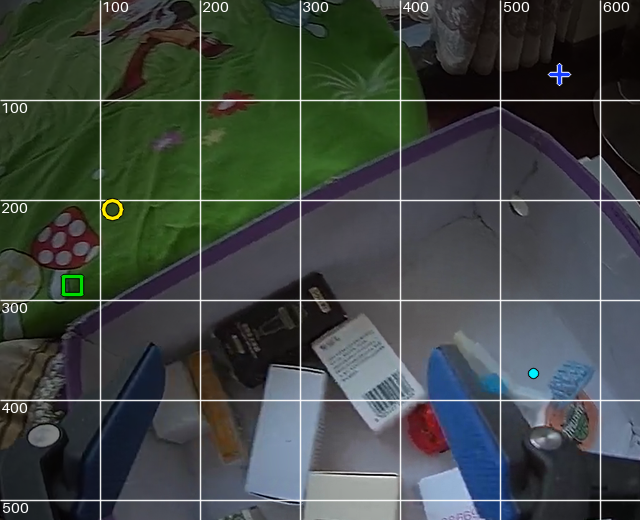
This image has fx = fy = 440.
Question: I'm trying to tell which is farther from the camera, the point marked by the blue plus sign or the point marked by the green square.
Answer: point marked by the blue plus sign

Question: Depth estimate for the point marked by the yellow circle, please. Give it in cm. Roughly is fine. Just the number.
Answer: 27

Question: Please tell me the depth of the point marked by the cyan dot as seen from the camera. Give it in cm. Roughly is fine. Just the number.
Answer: 28

